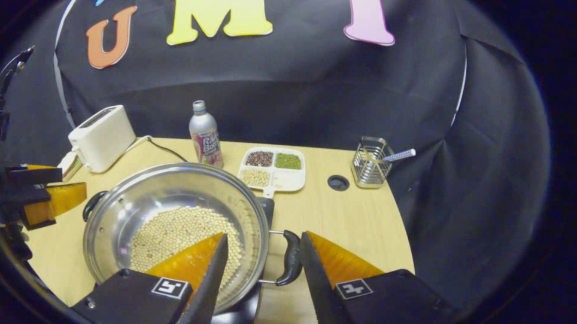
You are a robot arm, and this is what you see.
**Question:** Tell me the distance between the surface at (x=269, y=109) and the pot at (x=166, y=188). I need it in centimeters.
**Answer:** 42.8 cm

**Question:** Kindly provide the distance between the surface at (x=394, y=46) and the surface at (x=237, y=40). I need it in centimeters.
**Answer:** 49.1 cm

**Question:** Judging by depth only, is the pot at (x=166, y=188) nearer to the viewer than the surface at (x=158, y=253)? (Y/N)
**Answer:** N

